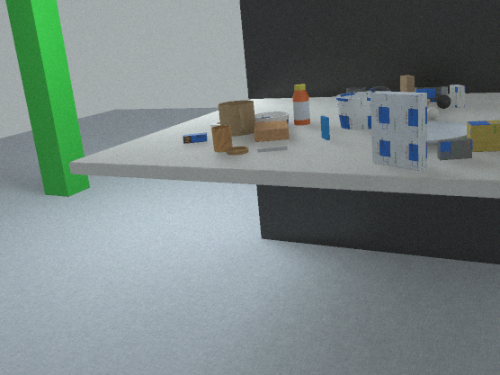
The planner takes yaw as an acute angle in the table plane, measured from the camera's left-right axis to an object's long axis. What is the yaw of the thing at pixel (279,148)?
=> Approx. 2 degrees.
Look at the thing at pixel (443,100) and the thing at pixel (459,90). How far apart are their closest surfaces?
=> Approx. 1.4 centimeters.
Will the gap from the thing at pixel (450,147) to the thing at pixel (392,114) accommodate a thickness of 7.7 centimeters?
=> No.
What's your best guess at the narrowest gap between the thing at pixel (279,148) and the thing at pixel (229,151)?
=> Approx. 2.0 centimeters.
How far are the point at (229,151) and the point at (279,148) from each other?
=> Approx. 10.9 centimeters.
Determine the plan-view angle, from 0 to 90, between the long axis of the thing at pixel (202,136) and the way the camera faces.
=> Approx. 90 degrees.
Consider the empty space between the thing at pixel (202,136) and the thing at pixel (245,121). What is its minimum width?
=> Approx. 5.3 centimeters.
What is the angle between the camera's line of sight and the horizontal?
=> Approx. 17 degrees.
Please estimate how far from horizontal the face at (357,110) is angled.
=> Approx. 84 degrees.
